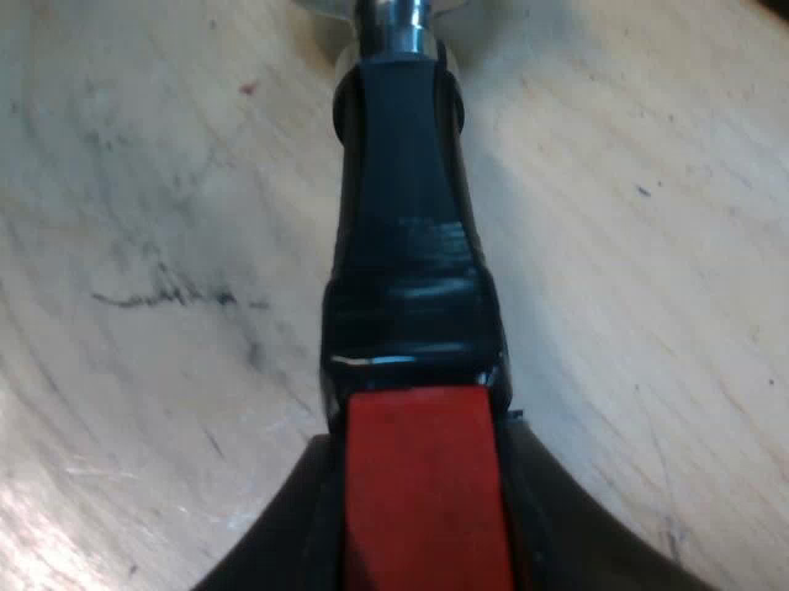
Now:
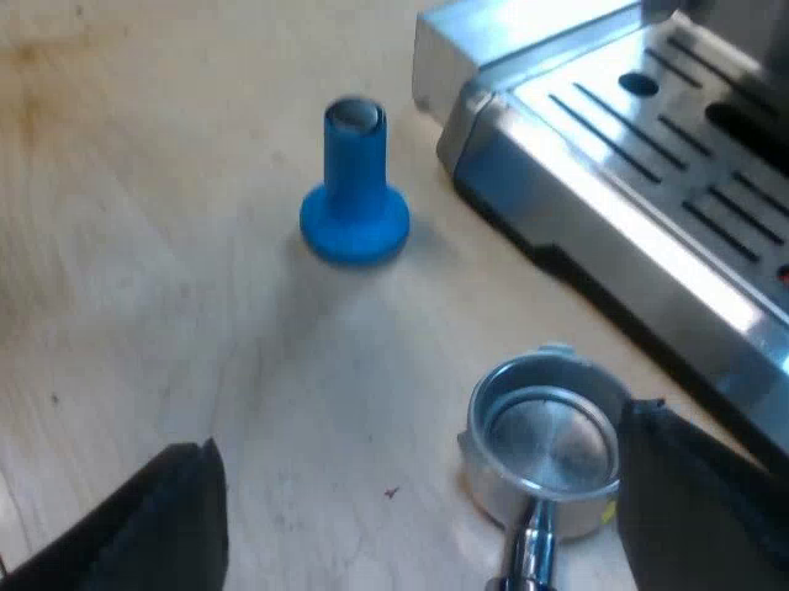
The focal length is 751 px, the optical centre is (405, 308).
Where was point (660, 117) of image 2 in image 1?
out of view
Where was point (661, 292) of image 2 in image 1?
out of view
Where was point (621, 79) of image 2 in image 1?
out of view
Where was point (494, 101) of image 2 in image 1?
out of view
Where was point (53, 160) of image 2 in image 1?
out of view
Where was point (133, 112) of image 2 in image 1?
out of view
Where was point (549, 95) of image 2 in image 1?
out of view
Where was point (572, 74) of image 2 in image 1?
out of view
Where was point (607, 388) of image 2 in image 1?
out of view
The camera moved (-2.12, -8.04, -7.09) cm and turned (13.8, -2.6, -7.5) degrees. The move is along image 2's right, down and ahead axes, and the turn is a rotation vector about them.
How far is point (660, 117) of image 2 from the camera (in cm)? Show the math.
Same point in image 1: out of view, so can't triangulate
Estimated depth ≈ 32.9 cm
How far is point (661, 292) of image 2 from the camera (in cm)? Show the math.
Same point in image 1: out of view, so can't triangulate
Estimated depth ≈ 28.7 cm
